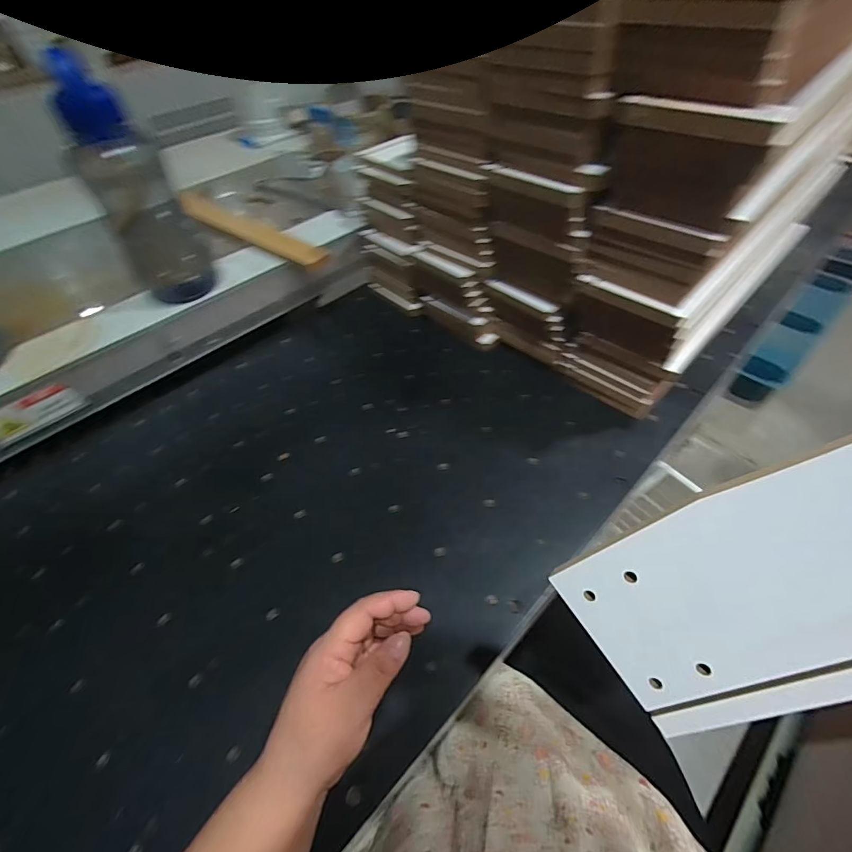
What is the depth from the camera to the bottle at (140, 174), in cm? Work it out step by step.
Edge pixels: (47, 46), (197, 299)
Actual size across the line of sight ≈ 38.2 cm
Apparent size = √((197 - 47)² + (299 - 46)²) = 294 px
Focal length ≈ 420 px
Depth = focal length · actual size / apparent size = 420 · 38.2 / 294 = 54.6 cm
